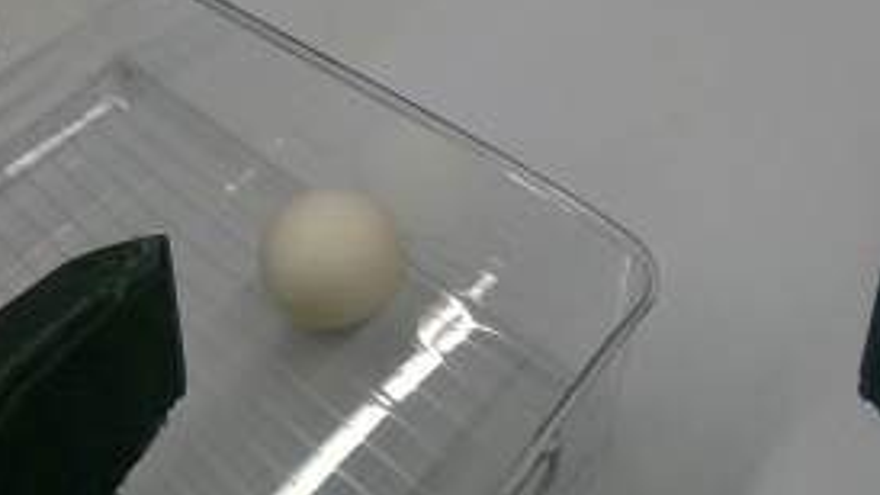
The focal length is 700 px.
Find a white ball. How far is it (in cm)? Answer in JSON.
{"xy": [329, 245], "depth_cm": 19.3}
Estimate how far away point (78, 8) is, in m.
0.331
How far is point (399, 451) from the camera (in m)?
0.198
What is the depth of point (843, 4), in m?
0.287
